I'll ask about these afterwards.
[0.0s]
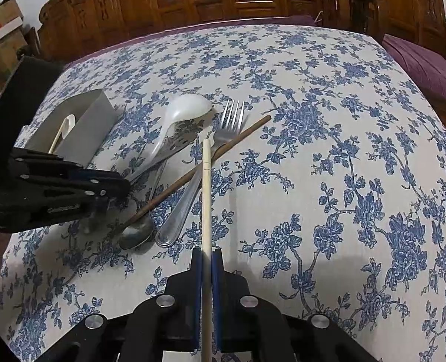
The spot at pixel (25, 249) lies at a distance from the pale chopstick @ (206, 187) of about 26.0cm.
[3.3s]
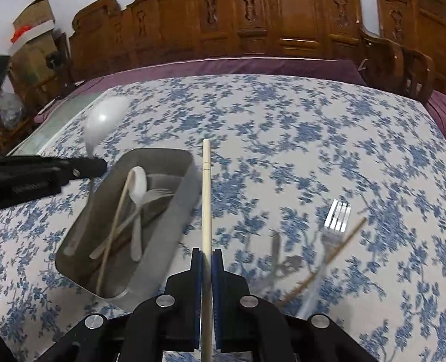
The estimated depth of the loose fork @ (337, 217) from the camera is 25.8cm.
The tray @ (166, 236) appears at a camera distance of 23.4cm.
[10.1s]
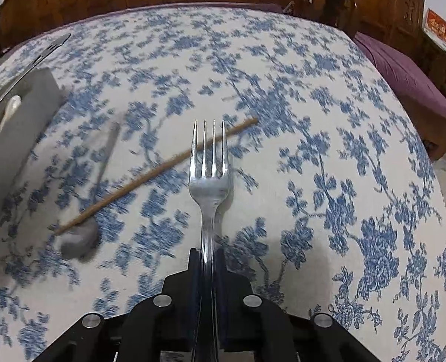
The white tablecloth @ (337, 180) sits 18.6cm from the camera.
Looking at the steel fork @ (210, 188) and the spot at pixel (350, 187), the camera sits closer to the steel fork @ (210, 188).
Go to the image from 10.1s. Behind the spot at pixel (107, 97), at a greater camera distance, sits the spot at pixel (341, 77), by 5.4cm.
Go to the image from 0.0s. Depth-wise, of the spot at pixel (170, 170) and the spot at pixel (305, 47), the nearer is the spot at pixel (170, 170).
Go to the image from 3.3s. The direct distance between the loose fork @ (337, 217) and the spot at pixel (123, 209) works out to 28.5cm.
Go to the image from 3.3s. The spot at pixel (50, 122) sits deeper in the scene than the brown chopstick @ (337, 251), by 47.2cm.
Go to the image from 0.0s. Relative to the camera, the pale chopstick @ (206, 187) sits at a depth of 14.5cm.
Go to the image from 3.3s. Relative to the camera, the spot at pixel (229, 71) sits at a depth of 95.3cm.
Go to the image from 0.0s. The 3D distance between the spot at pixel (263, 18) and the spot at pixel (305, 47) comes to 76.7cm.
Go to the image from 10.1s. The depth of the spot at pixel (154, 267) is 14.0cm.
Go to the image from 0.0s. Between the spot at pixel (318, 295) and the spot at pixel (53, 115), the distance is 44.1cm.
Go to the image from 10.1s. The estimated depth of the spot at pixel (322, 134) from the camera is 21.7cm.
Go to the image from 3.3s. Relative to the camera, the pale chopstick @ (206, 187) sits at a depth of 14.5cm.
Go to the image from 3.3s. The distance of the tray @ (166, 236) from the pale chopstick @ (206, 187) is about 11.6cm.
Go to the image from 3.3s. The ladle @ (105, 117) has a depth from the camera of 18.4cm.
